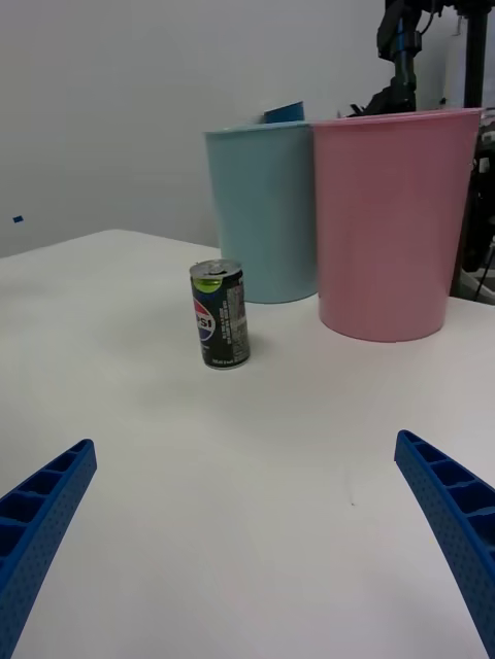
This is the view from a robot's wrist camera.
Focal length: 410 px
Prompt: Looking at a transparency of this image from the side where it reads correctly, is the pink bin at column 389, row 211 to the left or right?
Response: right

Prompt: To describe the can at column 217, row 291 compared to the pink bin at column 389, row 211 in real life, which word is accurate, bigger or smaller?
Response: smaller

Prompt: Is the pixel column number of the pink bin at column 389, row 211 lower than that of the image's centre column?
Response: no

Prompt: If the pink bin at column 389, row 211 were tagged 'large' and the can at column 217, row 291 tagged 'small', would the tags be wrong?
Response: no

